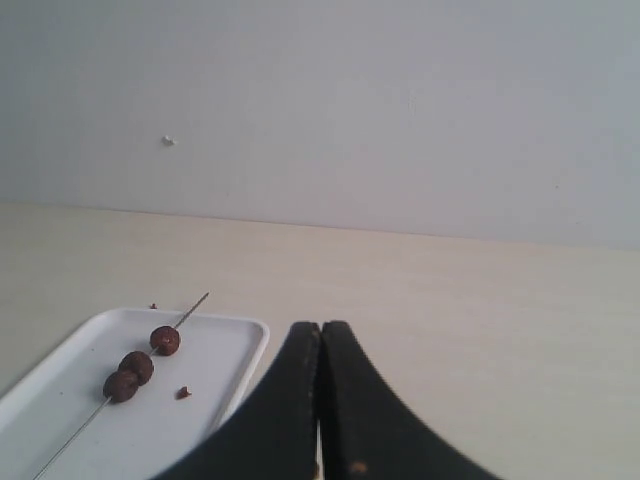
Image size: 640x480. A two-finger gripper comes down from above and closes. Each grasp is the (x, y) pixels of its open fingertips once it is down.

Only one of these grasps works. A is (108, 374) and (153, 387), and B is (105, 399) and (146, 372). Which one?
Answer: A

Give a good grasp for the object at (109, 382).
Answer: [[110, 371], [155, 387]]

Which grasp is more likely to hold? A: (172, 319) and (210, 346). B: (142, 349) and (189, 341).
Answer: B

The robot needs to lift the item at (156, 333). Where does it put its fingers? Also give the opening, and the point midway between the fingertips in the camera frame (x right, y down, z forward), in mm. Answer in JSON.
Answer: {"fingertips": [[140, 347], [191, 345]], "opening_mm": 47, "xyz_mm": [-142, 117, 463]}

